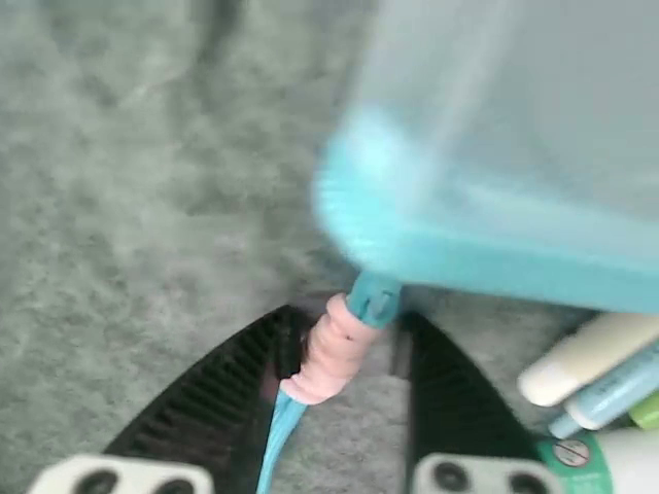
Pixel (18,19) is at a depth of 9.1cm.
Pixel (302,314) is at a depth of 12.6cm.
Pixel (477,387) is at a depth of 9.9cm.
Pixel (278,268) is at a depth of 12.2cm.
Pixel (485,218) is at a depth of 11.2cm.
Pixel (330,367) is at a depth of 12.3cm.
